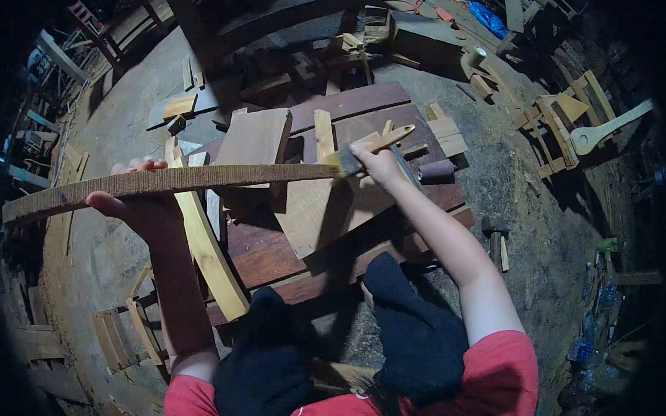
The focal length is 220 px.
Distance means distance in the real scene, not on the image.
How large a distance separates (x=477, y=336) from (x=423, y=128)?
59.0 cm

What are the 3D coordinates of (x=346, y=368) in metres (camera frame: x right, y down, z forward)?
(0.038, 0.436, 0.490)

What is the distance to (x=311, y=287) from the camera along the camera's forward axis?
1.669 ft

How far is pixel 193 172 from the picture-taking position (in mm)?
190

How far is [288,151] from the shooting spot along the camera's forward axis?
1.839 ft

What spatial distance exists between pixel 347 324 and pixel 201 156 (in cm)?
65.3

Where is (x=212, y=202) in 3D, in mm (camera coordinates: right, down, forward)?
(-311, -16, 514)

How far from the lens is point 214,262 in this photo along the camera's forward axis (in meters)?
0.441

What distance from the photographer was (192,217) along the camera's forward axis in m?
0.456

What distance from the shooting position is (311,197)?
0.487m

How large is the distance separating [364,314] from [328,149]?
46.5cm

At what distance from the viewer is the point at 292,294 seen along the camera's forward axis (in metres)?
0.501

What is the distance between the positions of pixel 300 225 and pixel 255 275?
179mm

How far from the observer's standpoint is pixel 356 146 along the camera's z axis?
0.390 meters

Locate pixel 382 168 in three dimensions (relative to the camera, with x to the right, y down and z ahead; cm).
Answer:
(8.5, -6.7, 36.8)

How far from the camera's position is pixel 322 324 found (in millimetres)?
577
